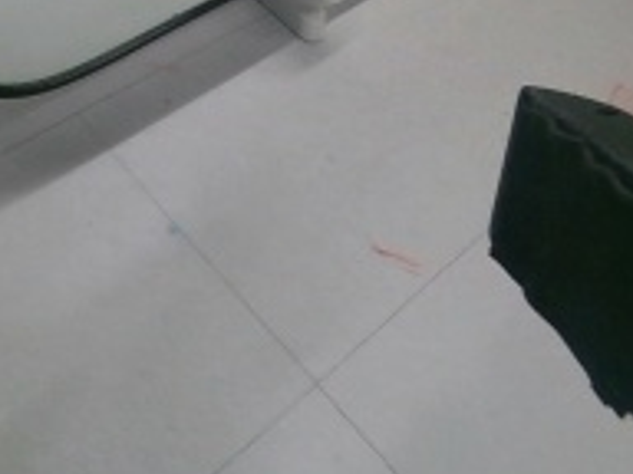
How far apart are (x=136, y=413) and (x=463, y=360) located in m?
0.079

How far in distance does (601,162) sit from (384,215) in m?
0.107

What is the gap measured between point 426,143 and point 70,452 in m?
0.129

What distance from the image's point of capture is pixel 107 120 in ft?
0.602

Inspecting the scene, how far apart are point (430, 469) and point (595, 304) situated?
8.4 cm

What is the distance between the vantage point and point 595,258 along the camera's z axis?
92mm

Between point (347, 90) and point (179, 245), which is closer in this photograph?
point (179, 245)

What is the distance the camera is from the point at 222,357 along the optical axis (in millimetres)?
162

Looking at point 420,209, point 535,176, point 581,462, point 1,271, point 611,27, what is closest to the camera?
point 535,176

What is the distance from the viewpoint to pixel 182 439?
0.151 metres

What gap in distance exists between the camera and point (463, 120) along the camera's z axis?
0.223 m

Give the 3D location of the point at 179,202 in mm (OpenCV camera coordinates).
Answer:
(-35, -9, 178)

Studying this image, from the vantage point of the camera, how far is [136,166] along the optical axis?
7.07 inches

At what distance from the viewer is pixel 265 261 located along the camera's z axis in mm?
178

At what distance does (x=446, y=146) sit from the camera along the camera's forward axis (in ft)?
0.707

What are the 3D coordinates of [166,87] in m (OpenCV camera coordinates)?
(-0.042, -0.042, 0.195)

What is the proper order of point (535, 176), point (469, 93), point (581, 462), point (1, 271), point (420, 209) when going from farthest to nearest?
point (469, 93), point (420, 209), point (581, 462), point (1, 271), point (535, 176)

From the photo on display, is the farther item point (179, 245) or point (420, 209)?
point (420, 209)

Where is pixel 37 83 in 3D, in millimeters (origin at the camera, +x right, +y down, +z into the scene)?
(-62, -34, 151)

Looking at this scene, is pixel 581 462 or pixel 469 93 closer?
pixel 581 462

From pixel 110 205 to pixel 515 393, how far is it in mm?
107

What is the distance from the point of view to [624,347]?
89 millimetres

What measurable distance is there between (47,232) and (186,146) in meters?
0.045
